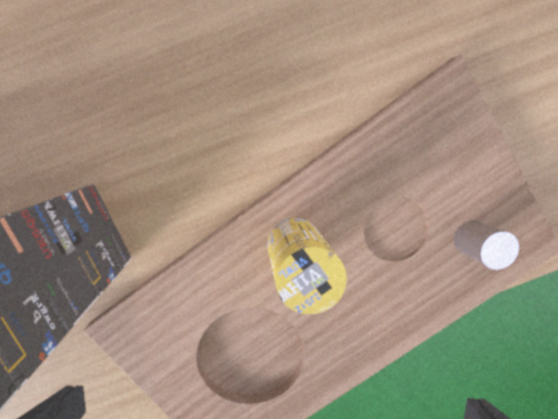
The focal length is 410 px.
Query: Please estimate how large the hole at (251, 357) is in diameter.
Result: 52 millimeters
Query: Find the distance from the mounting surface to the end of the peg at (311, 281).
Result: 47 millimeters
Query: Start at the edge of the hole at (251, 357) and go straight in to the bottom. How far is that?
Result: 8 millimeters
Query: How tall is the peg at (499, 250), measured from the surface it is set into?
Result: 22 millimeters
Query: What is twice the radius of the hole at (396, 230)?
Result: 30 millimeters
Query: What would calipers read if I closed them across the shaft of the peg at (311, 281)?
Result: 24 millimeters
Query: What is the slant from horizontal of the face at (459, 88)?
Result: 0 deg
